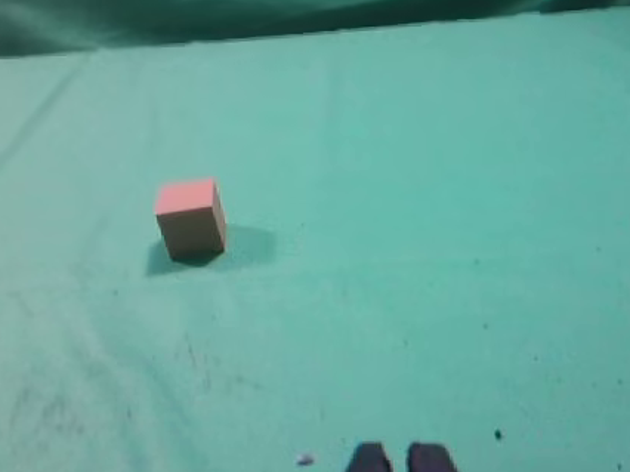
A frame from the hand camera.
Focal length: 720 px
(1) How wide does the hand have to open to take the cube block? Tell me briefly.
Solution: About 3.4 cm.
